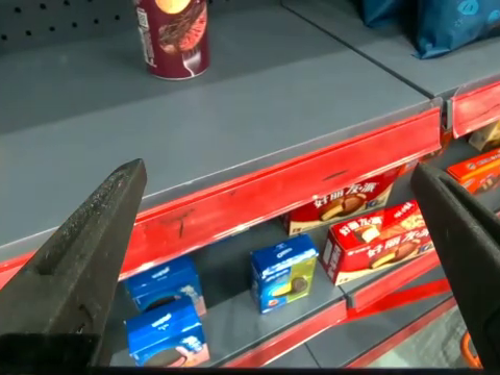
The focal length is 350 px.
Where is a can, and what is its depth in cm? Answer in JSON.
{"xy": [172, 19], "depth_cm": 27.7}
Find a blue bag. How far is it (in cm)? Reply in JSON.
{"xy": [456, 21], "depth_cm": 32.9}
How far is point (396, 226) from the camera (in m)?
0.57
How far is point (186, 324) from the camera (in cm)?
43.1
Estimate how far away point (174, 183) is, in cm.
22.7
